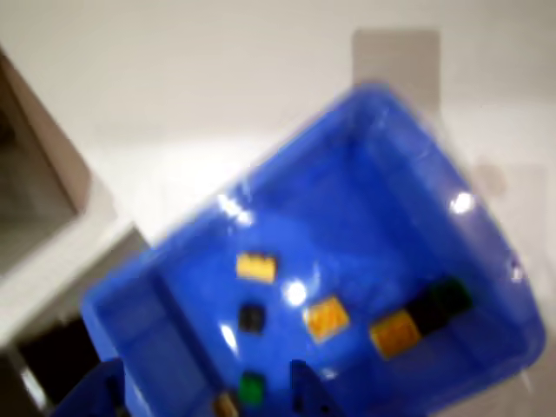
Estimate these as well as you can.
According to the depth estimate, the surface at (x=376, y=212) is 0.21 meters from the camera.
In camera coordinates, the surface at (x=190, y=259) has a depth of 0.25 meters.
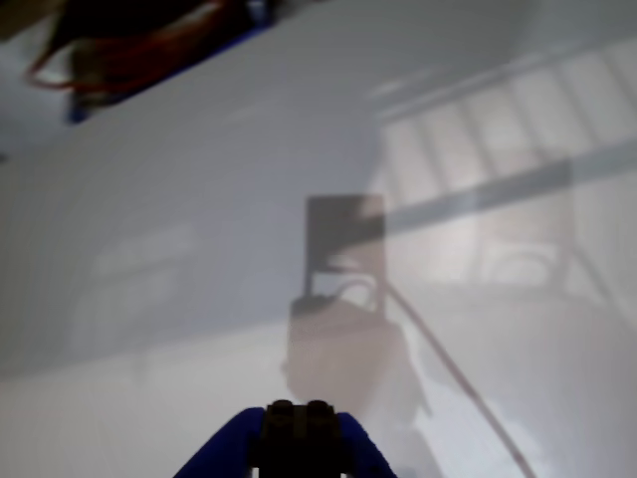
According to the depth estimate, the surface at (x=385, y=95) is 0.24 meters from the camera.
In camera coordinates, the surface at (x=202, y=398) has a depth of 0.26 meters.
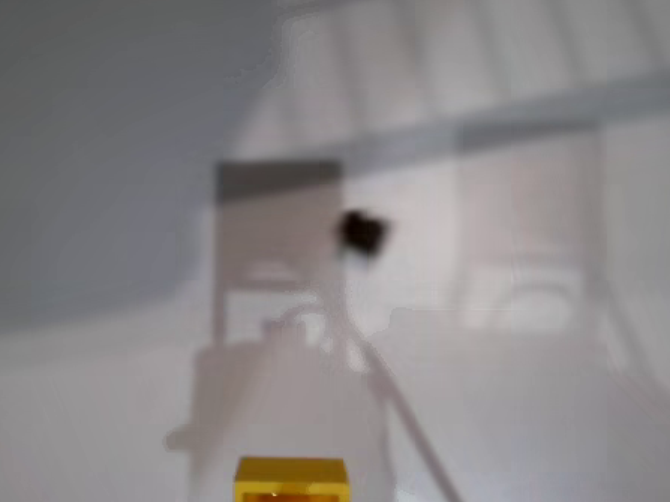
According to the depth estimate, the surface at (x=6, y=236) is 0.24 meters from the camera.
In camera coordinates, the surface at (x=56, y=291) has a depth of 0.23 meters.
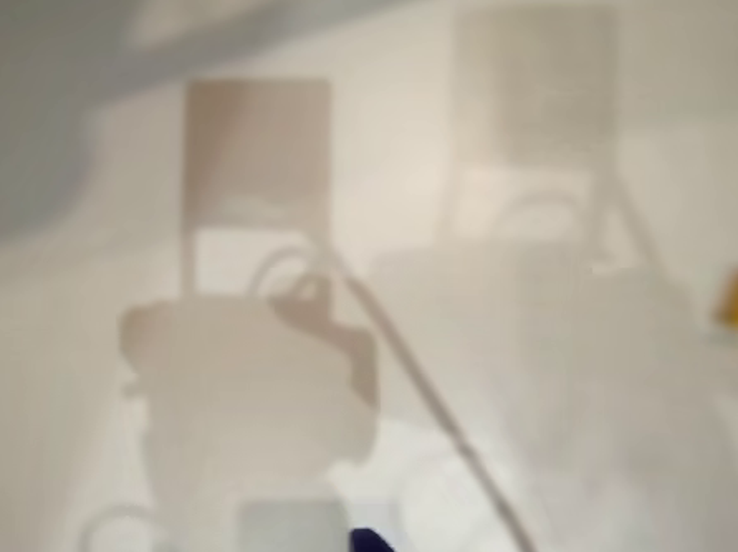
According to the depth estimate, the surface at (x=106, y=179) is 0.22 meters from the camera.
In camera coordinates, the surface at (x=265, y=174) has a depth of 0.21 meters.
